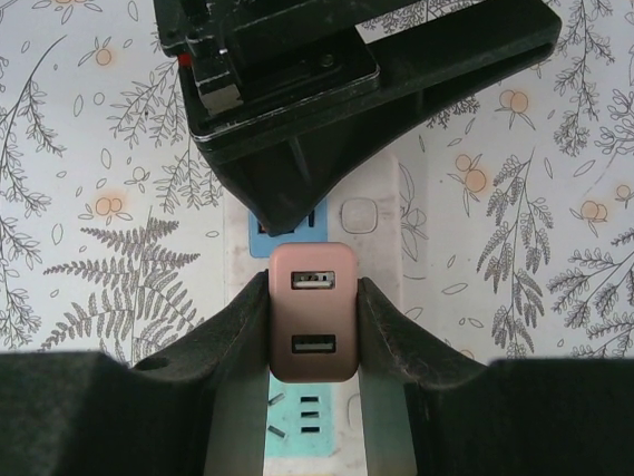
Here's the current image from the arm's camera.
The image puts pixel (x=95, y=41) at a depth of two hundred twenty-nine millimetres.
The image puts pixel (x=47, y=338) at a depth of two hundred nineteen millimetres.
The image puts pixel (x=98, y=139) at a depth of two hundred twenty-five millimetres.
